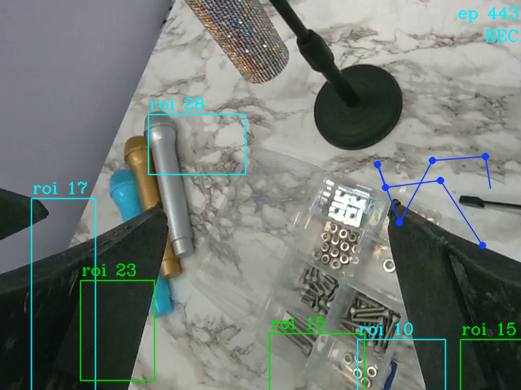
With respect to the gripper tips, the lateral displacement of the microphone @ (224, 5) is 34 millimeters left.
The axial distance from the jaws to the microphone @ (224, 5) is 138 millimeters.
